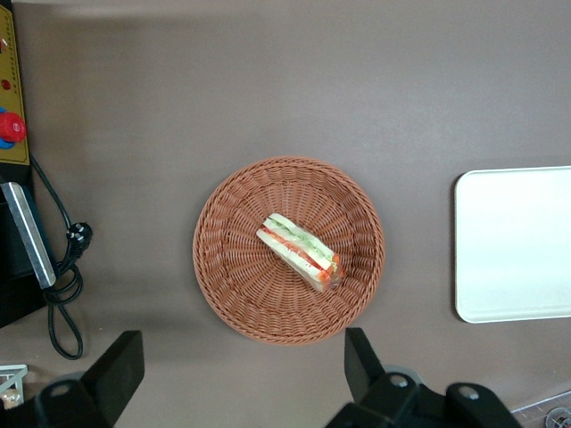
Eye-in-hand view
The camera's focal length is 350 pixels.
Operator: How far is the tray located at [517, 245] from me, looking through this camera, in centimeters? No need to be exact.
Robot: 60 centimeters
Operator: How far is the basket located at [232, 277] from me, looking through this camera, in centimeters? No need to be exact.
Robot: 57 centimeters
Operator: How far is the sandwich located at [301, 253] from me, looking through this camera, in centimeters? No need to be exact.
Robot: 48 centimeters
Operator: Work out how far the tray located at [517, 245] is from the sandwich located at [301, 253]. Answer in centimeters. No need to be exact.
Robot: 40 centimeters
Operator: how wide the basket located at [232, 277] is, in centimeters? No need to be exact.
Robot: 29 centimeters
